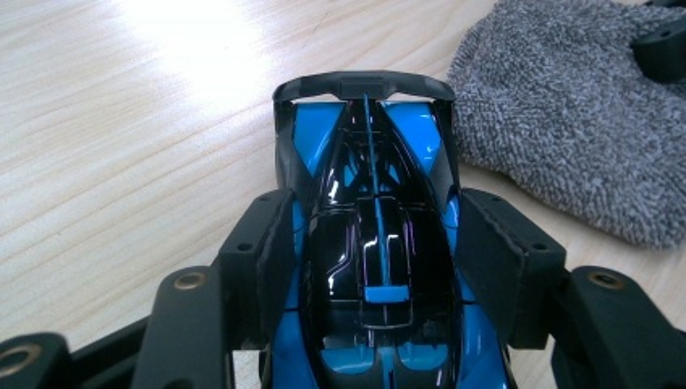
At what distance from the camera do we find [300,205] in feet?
0.317

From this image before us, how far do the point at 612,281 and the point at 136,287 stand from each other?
137mm

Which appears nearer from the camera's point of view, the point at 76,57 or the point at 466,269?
the point at 466,269

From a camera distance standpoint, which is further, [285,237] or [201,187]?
[201,187]

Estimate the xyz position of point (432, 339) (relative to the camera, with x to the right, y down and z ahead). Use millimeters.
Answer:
(20, 32, 78)

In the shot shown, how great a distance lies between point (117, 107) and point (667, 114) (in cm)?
25.0

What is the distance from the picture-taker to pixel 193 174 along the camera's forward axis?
15.0cm

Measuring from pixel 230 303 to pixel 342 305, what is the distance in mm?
24

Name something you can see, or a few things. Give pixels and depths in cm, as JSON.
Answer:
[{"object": "blue toy car", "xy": [372, 243], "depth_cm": 8.1}]

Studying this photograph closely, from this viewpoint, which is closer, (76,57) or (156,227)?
(156,227)

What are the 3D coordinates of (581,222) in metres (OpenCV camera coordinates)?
(0.099, 0.012, 0.144)

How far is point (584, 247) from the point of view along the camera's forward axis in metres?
0.138

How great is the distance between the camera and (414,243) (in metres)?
0.083

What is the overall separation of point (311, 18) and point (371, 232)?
179 mm

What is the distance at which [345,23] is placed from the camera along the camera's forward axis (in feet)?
0.703

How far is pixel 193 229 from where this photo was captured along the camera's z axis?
137mm

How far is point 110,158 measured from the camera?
6.04 inches

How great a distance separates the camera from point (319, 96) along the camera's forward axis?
12.4 centimetres
